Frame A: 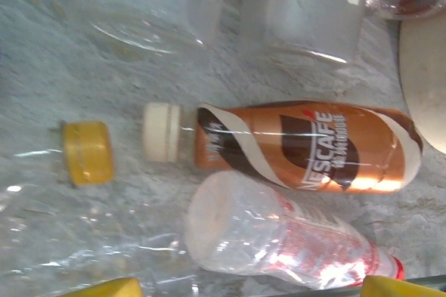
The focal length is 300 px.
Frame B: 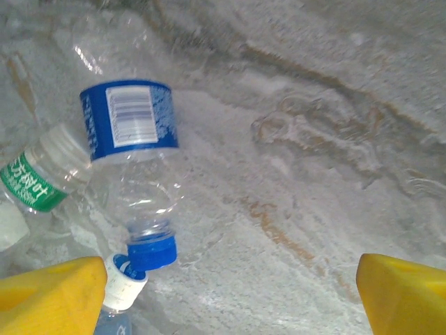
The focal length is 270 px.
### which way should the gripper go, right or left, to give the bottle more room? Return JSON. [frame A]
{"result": "left"}

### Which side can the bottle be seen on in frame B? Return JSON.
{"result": "left"}

